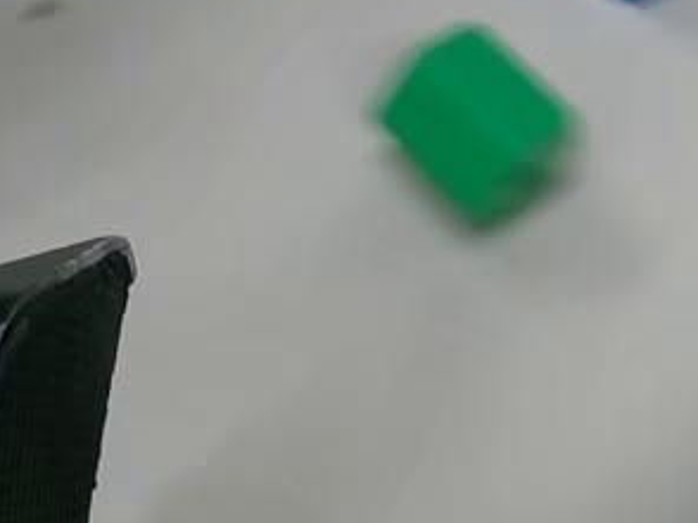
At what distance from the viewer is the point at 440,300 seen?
0.597ft

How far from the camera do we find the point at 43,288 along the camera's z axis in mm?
78

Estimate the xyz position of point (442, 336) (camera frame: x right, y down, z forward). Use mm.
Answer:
(18, 14, 176)

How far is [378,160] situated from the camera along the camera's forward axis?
0.658 ft

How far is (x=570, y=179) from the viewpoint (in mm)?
204

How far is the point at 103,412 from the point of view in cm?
9.5

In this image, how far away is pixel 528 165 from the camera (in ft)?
0.594

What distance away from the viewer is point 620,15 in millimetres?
239

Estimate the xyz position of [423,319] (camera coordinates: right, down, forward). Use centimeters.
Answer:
(1.4, 1.1, 17.8)

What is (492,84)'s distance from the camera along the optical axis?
0.180 m

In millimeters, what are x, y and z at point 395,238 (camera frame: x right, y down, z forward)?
(9, -5, 189)

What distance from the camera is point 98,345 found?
0.307ft
